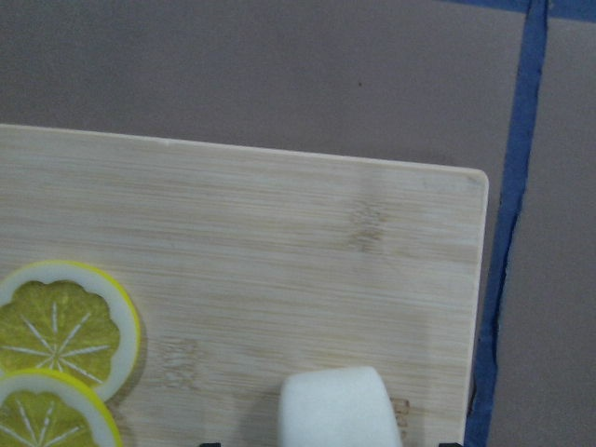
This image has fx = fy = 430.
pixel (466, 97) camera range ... 17.3 cm
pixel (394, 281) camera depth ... 16.3 cm
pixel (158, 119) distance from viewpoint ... 17.3 cm
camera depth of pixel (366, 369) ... 15.0 cm
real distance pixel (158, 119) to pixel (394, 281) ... 11.2 cm
